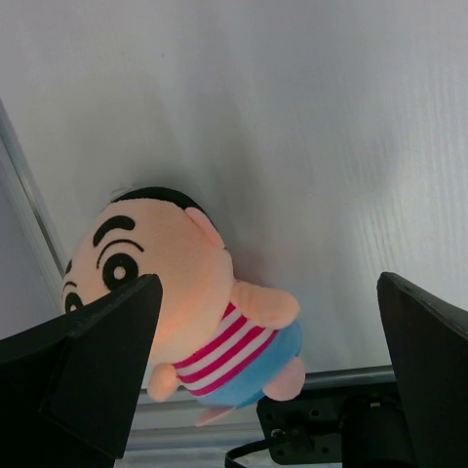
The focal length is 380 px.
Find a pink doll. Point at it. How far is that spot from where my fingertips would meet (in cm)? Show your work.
Where the fingertips would meet: pixel (267, 283), depth ≈ 14.9 cm
Pink doll: pixel (226, 343), depth ≈ 23.7 cm
Ahead = object depth - fingertip depth = 23.7 - 14.9 = 8.8 cm
Right of the fingertips ≈ -2.5 cm
Down from the fingertips ≈ 4.9 cm
Total distance = √(ahead² + right² + down²) = √(8.8² + (-2.5)² + 4.9²) = 10.4 cm
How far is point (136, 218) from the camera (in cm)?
21.0
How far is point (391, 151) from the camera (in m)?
0.246
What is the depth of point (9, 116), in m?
0.286
